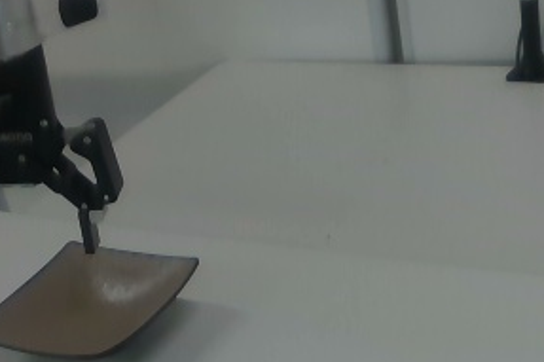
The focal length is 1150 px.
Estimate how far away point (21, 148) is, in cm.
84.2
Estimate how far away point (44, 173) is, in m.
0.848
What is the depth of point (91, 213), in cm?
87.5
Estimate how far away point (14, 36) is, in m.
0.777
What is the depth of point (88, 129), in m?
0.836
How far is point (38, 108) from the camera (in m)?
0.820
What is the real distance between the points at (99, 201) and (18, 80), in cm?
11.4
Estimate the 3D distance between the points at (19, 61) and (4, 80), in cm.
2.3
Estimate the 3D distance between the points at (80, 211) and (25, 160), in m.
0.059
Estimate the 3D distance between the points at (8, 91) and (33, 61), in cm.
2.8
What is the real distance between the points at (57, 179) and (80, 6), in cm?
12.5
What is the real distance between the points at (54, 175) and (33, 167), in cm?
1.6
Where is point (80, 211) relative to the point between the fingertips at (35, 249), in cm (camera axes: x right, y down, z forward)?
4.2, -2.7, -3.1
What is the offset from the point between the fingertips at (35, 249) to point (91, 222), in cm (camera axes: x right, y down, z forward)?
4.9, -1.9, -2.6
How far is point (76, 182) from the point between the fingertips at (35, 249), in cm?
6.8
